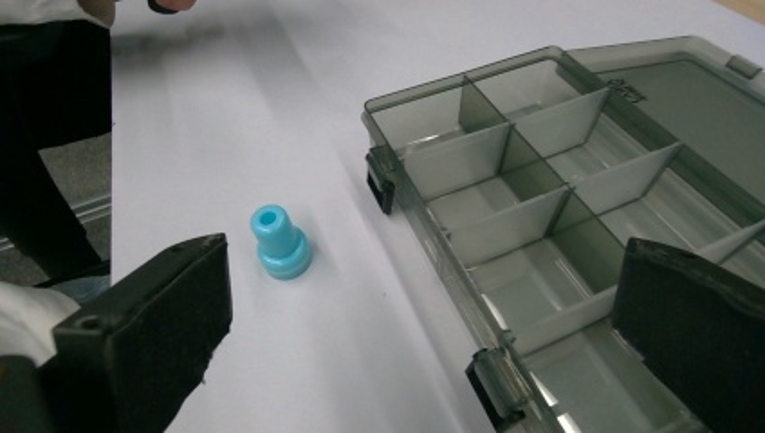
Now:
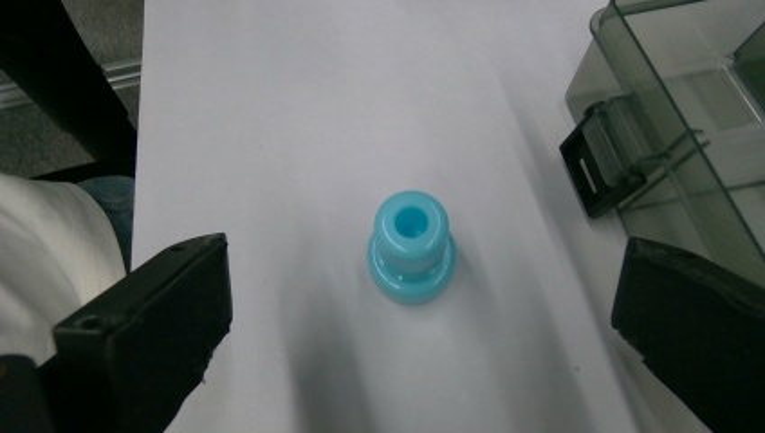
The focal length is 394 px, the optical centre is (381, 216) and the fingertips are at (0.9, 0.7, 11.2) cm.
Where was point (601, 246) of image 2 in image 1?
[398, 231]
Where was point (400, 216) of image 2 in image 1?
[263, 217]
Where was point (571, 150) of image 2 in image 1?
[369, 180]
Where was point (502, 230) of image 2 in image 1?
[340, 230]
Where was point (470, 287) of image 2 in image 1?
[323, 264]
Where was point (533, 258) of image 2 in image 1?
[357, 242]
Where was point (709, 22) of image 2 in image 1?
[424, 116]
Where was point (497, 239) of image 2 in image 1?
[337, 236]
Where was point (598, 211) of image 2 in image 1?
[386, 210]
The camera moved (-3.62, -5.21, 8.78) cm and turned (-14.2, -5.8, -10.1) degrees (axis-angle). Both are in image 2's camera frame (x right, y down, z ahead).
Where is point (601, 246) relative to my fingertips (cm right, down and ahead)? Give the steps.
Match in image 1: (398, 231)
Lens distortion: small
Corrected for the turn = (398, 231) rotated by (14.2, 5.8, 10.1) degrees = (445, 139)
Disparity in x = 445 - 601 = -156 px
Pixels from centre = 445 - 381 = 64 px
Depth = (focal length × move right - pixels from centre × move ahead) / disparity = (394 × (-3.62) - 64 × 8.78) / (-156) = (-1426.28 - 561.92) / (-156) = -1988.2 / (-156) = 12.7 cm
Right of the camera = (x - centre x) × depth / focal length = (601 - 381) × 12.7 / 394 = 7.1 cm
Down from the camera = (y - centre y) × depth / focal length = (246 - 216) × 12.7 / 394 = 1.0 cm
Offset = (right, down, depth) - fingertips = (7.1, 1.0, 12.7) - (0.9, 0.7, 11.2) = (6.2, 0.3, 1.5) cm
Would the fingertips close on that exact spot? no
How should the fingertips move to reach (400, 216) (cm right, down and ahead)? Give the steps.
Match in image 1: (263, 217)
Lens distortion: small
Corrected for the turn = (263, 217) rotated by (14.2, 5.8, 10.1) degrees = (312, 101)
Disparity in y = 101 - 216 = -115 px
Pixels from centre = 101 - 216 = -115 px
Depth = (focal length × move down - pixels from centre × move ahead) / disparity = (394 × (-5.21) - (-115) × 8.78) / (-115) = (-2052.74 - (-1009.7)) / (-115) = -1043.04 / (-115) = 9.1 cm
Right of the camera = (x - centre x) × depth / focal length = (400 - 381) × 9.1 / 394 = 0.4 cm
Down from the camera = (y - centre y) × depth / focal length = (216 - 216) × 9.1 / 394 = 0.0 cm
Offset = (right, down, depth) - fingertips = (0.4, 0.0, 9.1) - (0.9, 0.7, 11.2) = (-0.5, -0.7, -2.1) cm
Would the fingertips close on that exact spot? maybe
